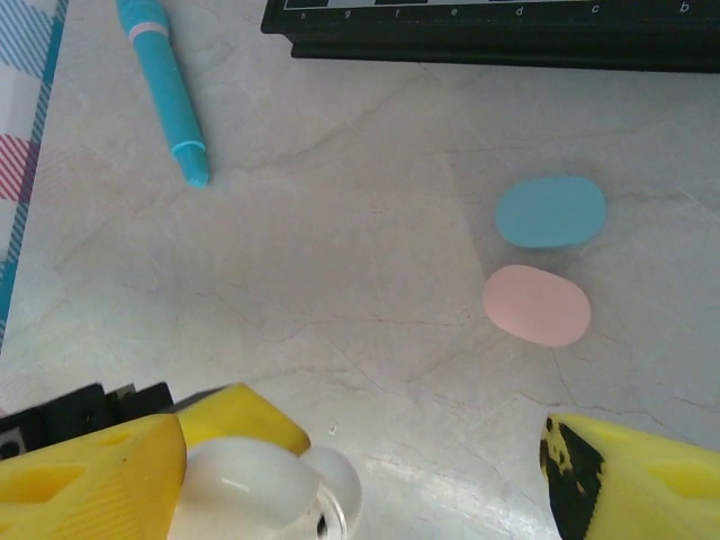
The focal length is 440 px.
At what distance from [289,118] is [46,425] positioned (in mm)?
302

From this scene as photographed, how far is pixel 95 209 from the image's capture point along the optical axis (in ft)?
1.66

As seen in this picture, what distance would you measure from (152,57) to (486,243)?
36.5 cm

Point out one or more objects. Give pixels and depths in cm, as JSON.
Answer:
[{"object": "pale blue pebble case", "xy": [550, 213], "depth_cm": 25.1}, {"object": "white lid", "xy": [242, 489], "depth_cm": 9.4}]

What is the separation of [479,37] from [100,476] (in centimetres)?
29.8

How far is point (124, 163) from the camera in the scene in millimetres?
487

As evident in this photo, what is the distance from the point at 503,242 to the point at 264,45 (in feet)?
0.92

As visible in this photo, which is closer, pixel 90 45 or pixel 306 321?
pixel 306 321

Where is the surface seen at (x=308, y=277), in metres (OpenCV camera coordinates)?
(-0.037, 0.005, 0.356)

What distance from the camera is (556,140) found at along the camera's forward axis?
275 mm

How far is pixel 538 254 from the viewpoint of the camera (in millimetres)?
275

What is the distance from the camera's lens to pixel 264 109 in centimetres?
39.3

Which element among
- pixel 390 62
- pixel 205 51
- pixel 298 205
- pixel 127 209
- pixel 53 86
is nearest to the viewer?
pixel 390 62

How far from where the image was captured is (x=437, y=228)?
30.8 centimetres

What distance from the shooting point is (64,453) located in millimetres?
72

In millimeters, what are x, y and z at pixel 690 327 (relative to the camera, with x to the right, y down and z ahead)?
(181, 30, 236)

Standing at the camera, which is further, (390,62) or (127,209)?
(127,209)

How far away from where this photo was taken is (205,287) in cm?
41.1
